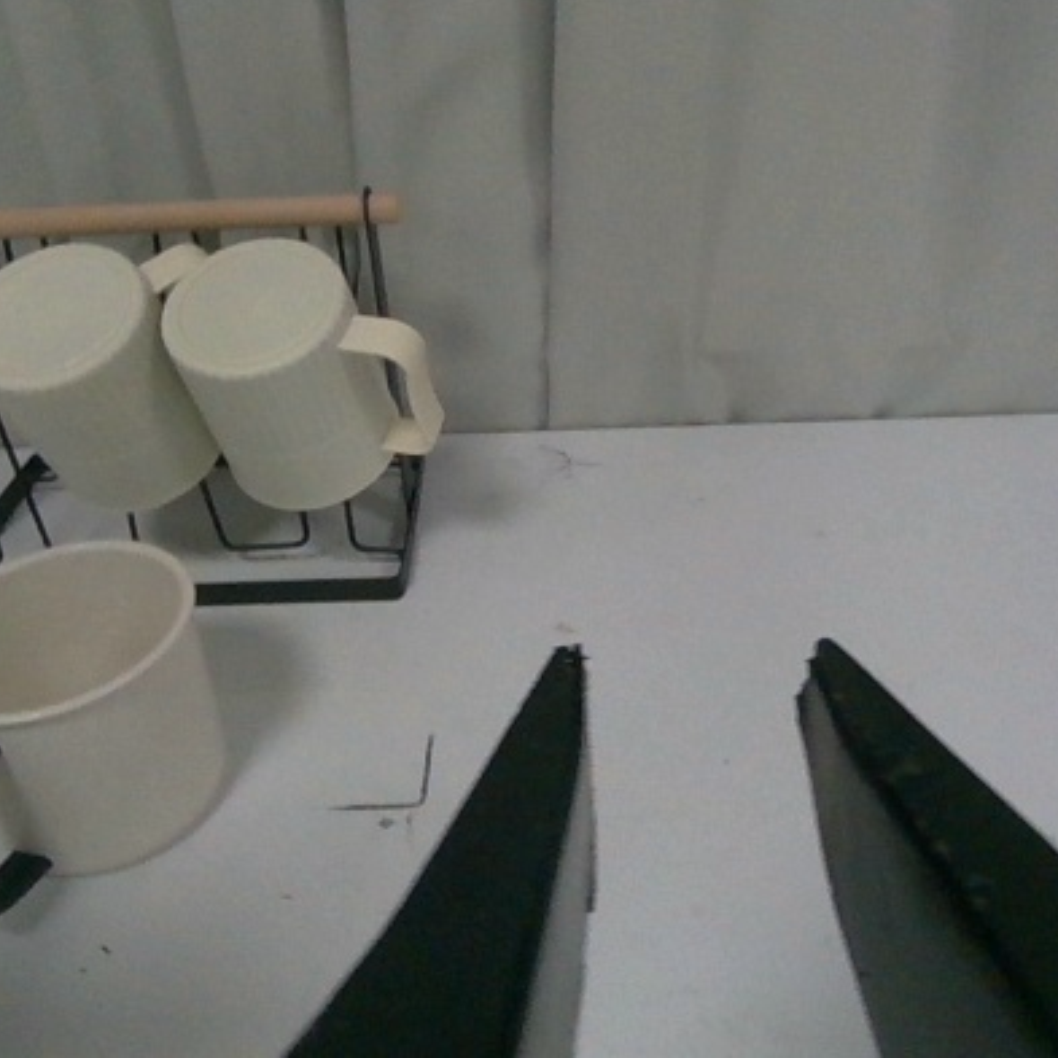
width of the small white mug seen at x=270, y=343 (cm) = 8.5
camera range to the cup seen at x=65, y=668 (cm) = 42.2
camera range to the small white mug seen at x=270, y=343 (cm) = 41.2
